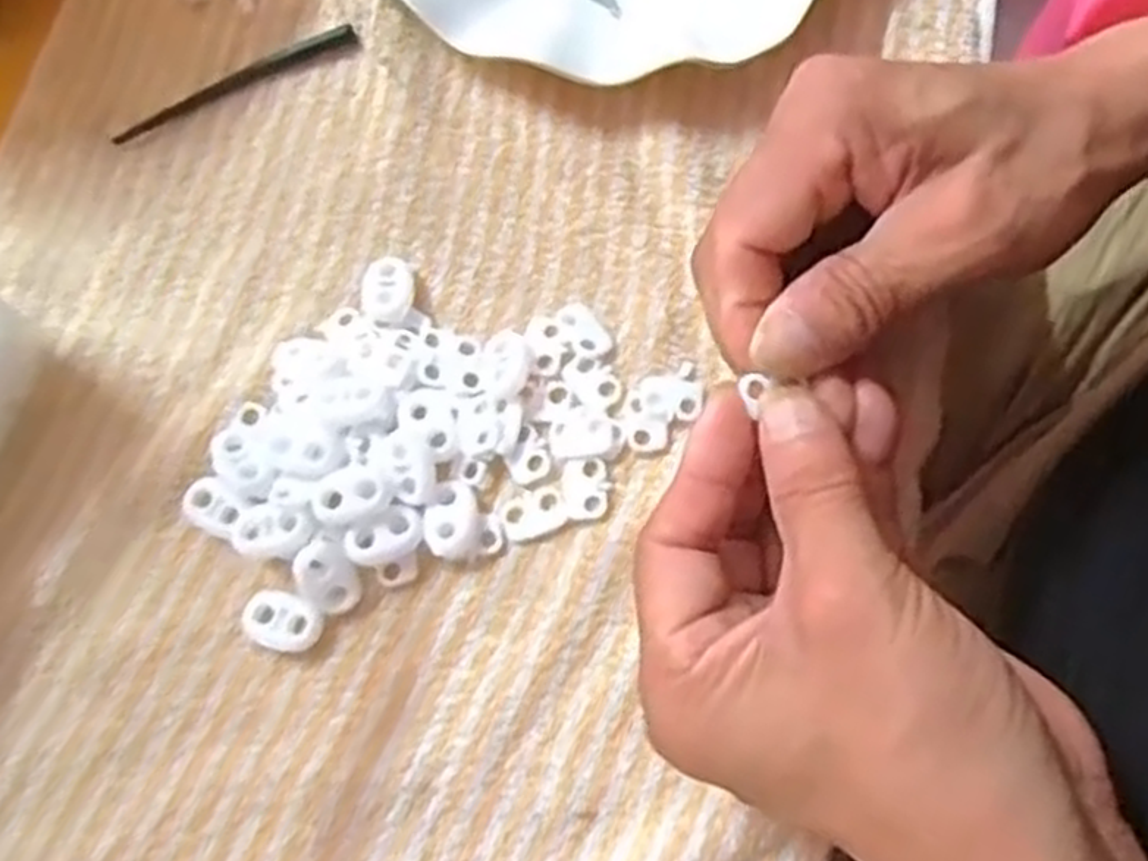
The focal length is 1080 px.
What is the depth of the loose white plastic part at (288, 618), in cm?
30.4
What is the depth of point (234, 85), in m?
0.36
